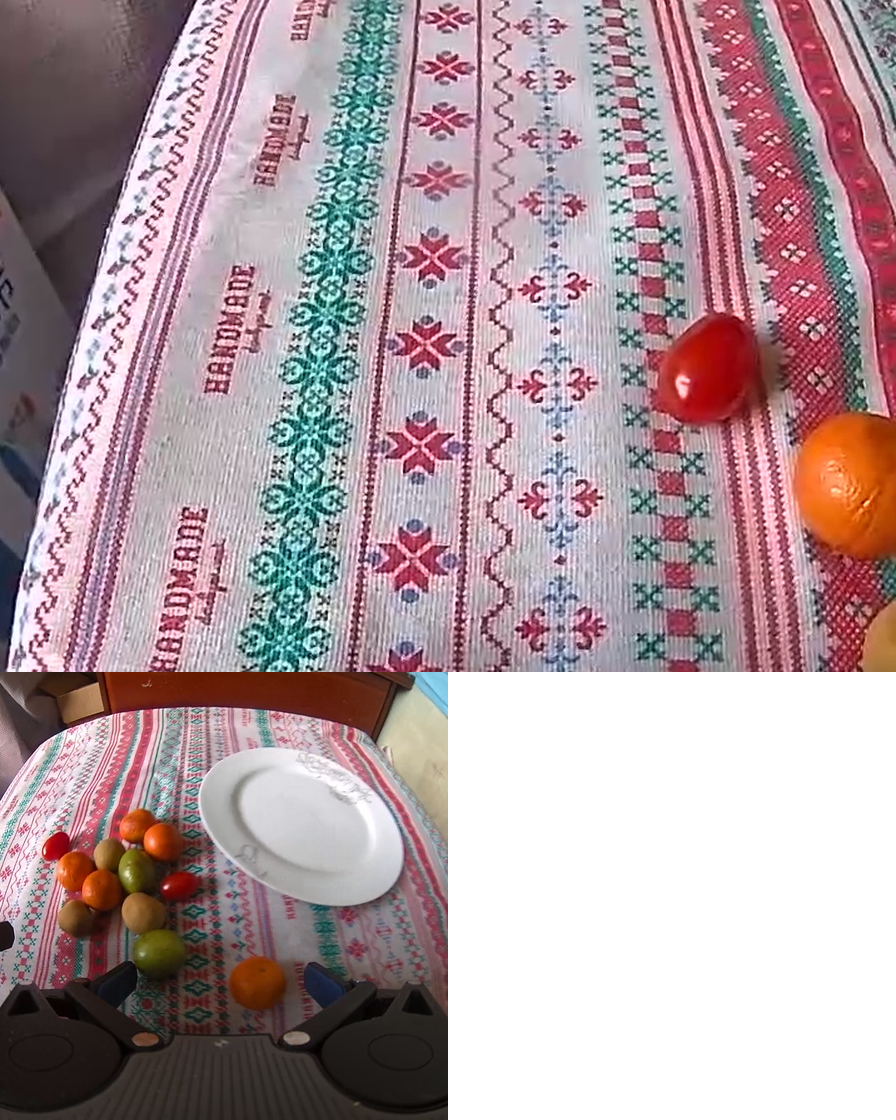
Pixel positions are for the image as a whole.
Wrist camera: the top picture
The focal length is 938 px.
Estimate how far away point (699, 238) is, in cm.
24.0
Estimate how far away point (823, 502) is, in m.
0.186
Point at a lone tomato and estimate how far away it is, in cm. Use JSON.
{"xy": [708, 367], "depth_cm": 20.5}
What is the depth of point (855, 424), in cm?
18.5
